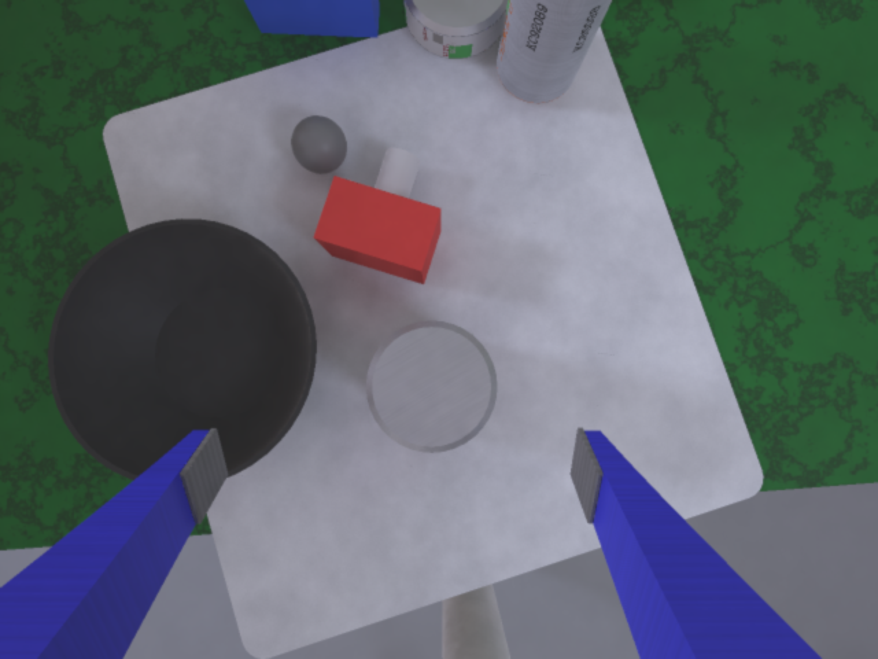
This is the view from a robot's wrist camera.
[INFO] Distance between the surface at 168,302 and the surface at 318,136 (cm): 17.3
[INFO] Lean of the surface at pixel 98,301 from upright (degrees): 30
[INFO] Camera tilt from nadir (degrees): 4
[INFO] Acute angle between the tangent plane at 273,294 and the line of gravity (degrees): 40
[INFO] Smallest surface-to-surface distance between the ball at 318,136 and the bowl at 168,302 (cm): 7.4
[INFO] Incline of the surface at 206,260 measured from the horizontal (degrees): 52
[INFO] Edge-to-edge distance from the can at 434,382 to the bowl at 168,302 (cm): 4.2
